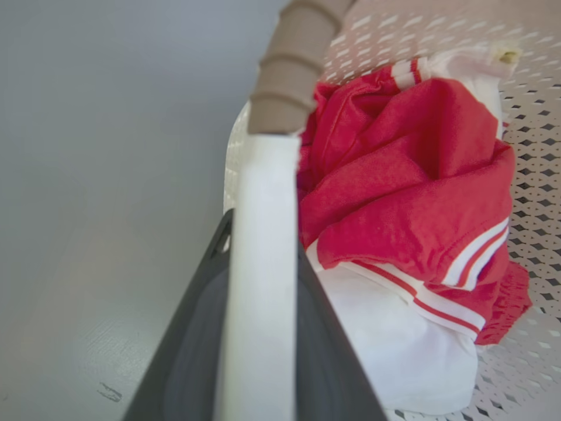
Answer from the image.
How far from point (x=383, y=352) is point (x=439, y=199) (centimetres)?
Around 8.5 centimetres
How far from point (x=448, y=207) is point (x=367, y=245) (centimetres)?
Around 3.9 centimetres
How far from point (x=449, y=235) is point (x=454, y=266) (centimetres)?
Around 1.4 centimetres
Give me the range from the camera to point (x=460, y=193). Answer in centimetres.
Around 13.6 centimetres
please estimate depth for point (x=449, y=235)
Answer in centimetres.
Around 13.5 centimetres
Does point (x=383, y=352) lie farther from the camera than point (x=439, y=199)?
Yep
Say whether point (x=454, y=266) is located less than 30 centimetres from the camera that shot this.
Yep
